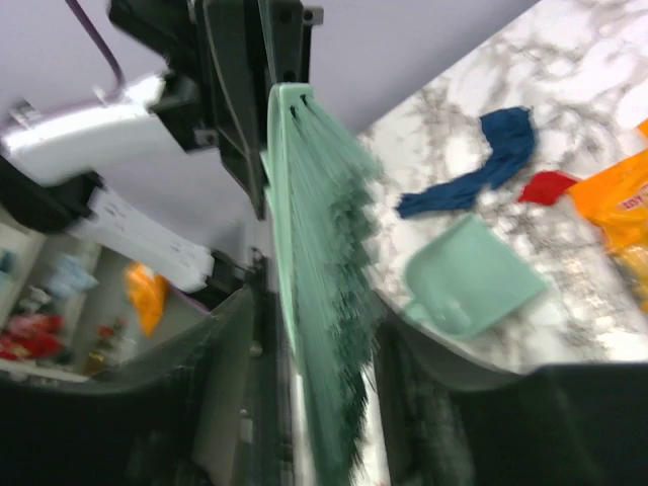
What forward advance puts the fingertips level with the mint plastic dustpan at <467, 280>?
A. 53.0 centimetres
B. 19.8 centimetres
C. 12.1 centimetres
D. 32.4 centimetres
B. 19.8 centimetres
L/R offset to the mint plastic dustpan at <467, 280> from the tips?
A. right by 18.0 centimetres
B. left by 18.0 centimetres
A. right by 18.0 centimetres
